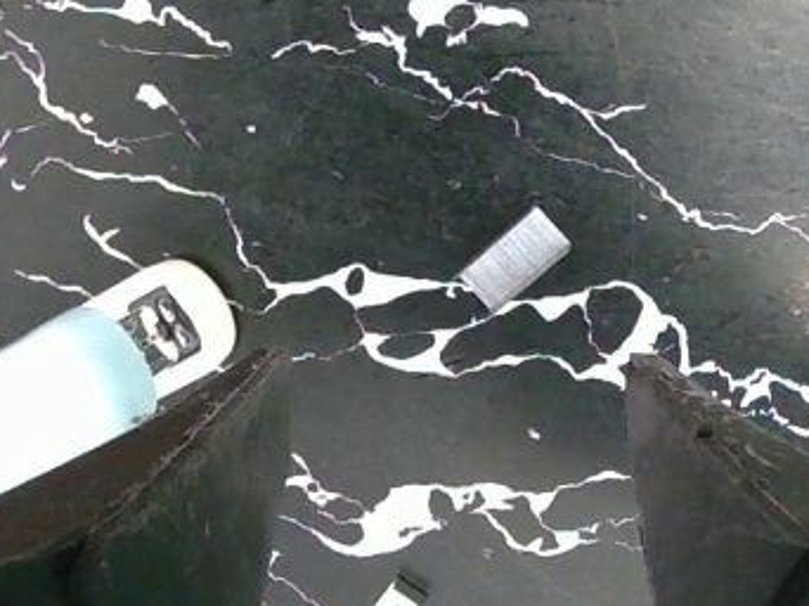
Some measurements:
What's the distance between the gripper's fingertips and the tiny staple scrap near (528,247), in cm? Reply in plain English. -> Estimated at 7.0 cm.
